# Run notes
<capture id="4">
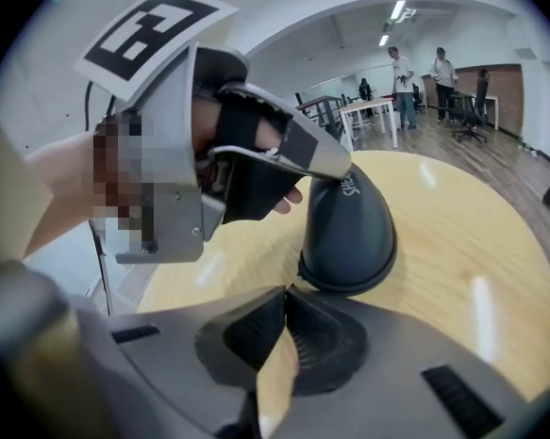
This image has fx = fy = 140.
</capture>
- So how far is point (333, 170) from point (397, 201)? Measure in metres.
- 0.109 m
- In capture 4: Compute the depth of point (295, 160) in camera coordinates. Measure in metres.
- 0.092 m
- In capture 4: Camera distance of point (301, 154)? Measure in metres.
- 0.091 m
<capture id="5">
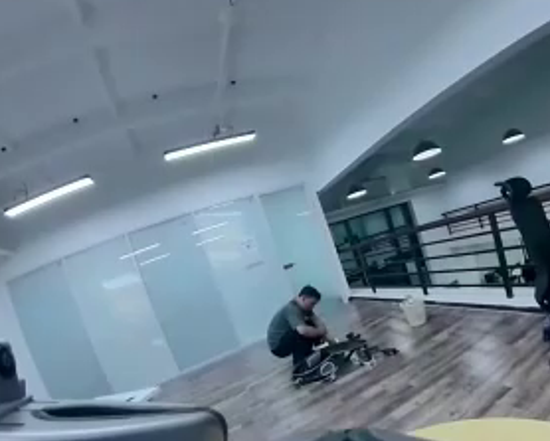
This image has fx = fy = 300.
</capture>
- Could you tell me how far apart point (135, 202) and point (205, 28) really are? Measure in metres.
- 2.772 m
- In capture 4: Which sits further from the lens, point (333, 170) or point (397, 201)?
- point (397, 201)
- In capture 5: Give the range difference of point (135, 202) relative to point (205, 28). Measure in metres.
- 1.568 m
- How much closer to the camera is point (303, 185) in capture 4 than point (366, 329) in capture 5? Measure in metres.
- 3.011 m
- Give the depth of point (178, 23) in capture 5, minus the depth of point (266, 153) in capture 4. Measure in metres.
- 2.995 m
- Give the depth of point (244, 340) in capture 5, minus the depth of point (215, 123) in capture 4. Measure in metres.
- 4.448 m
